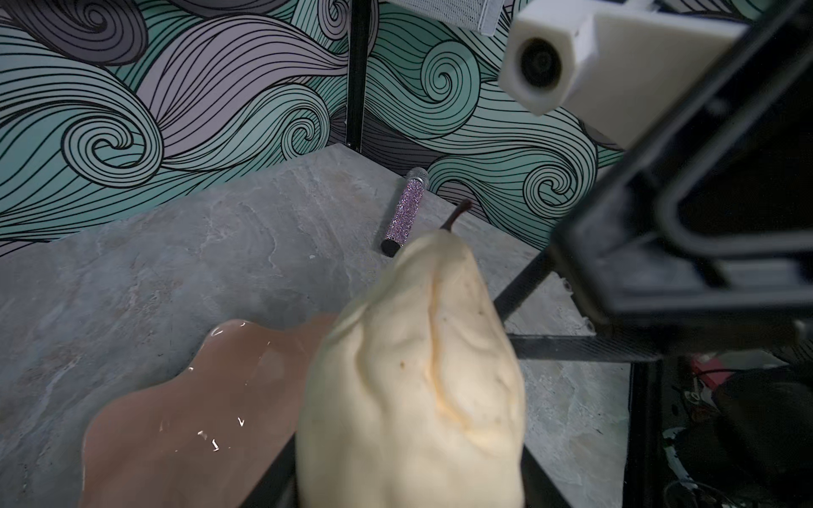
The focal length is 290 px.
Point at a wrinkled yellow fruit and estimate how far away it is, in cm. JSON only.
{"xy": [410, 432], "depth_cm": 5.6}
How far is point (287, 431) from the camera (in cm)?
27.2
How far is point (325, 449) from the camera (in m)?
0.061
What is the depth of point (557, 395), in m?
0.347
